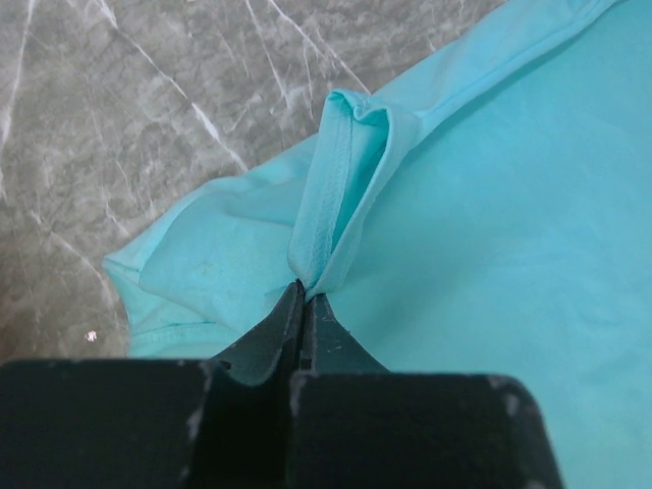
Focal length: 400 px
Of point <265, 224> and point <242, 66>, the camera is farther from point <242, 66>.
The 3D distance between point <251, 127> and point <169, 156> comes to 6 cm.
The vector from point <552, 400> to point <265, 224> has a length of 24 cm.
